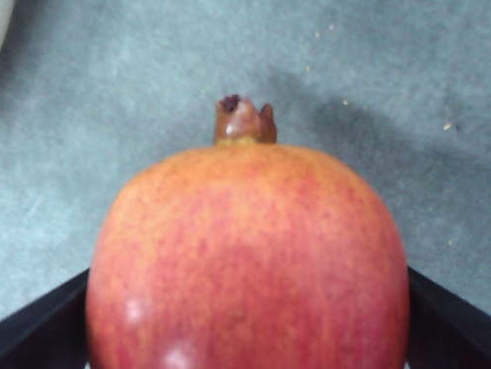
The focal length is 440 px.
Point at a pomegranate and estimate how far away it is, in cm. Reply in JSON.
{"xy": [248, 283], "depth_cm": 7.5}
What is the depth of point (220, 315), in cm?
7.4
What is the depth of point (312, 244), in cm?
7.8
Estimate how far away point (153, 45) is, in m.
0.152
